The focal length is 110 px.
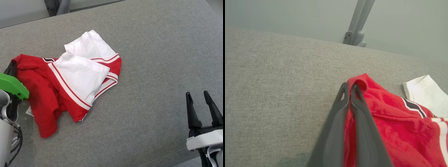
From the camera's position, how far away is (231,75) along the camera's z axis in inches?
5.96

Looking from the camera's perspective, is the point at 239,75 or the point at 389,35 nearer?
the point at 239,75

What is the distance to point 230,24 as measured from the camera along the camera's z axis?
459mm

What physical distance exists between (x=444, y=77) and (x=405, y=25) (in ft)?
1.17

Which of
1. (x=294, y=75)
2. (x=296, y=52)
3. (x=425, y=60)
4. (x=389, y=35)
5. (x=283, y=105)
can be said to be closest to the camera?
(x=283, y=105)

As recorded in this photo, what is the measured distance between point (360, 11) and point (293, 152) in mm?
520

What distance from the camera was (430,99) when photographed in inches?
7.81

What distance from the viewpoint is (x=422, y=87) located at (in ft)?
0.70

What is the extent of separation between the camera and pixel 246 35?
20.5cm

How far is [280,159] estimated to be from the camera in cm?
11.5

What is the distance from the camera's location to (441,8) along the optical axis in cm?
44.2

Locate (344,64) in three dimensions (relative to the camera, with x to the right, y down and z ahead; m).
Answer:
(0.014, -0.037, 0.215)

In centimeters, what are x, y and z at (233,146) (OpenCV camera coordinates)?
(-9.9, 6.0, 11.3)

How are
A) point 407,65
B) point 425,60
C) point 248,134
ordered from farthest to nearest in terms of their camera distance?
point 425,60, point 407,65, point 248,134

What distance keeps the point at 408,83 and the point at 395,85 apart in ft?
0.09

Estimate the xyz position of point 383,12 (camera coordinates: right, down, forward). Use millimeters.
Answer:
(206, -310, 467)

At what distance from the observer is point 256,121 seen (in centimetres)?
12.9

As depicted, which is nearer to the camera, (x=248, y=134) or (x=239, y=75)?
(x=248, y=134)

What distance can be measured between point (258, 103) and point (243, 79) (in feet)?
0.14

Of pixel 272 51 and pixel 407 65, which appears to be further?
pixel 407 65

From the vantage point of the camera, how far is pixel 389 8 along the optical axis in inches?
17.79

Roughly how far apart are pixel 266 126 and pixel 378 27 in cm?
58.0

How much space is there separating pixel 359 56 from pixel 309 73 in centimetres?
12.0
